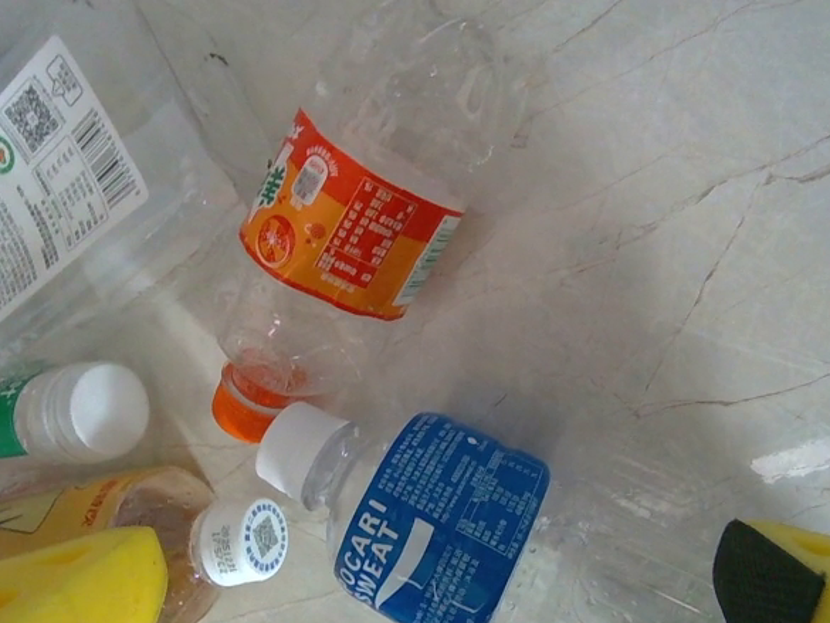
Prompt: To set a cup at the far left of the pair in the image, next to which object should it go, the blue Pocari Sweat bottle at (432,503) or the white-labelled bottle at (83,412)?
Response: the white-labelled bottle

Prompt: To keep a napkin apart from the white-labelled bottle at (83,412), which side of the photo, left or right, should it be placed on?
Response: right

